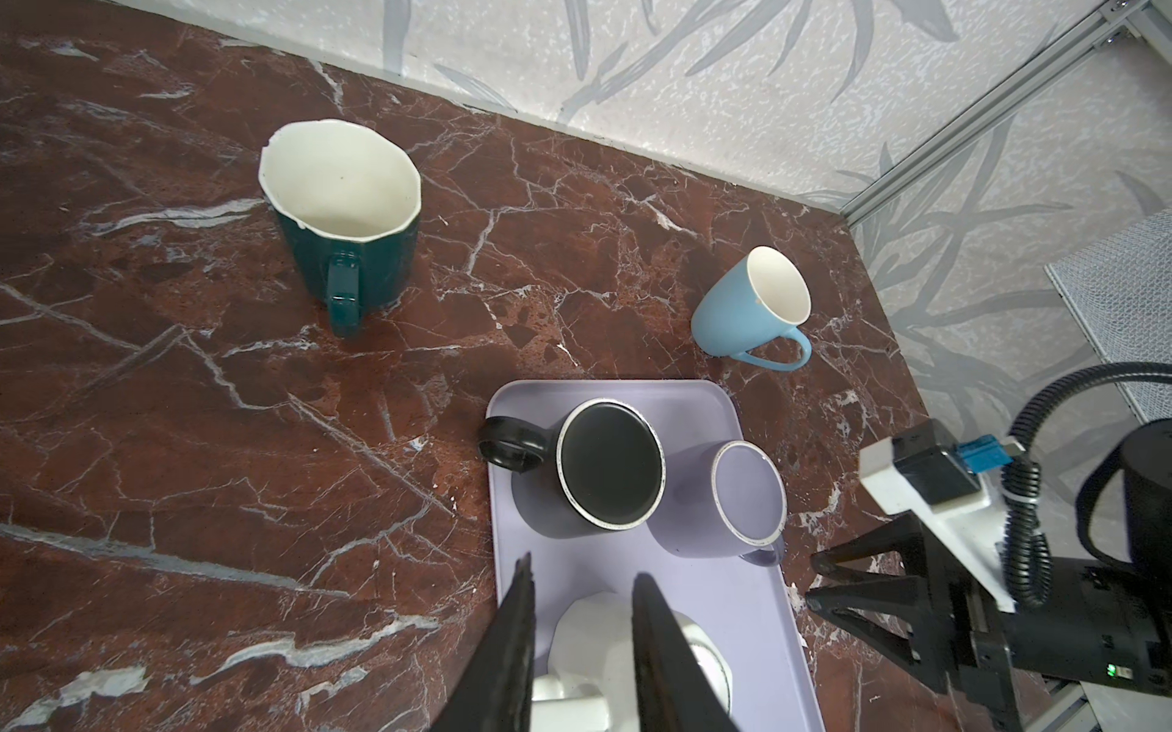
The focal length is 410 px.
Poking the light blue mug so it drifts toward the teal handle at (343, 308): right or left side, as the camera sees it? Right.
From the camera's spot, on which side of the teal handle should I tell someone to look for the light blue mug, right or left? Right.
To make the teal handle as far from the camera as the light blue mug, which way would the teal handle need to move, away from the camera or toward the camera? Away from the camera.
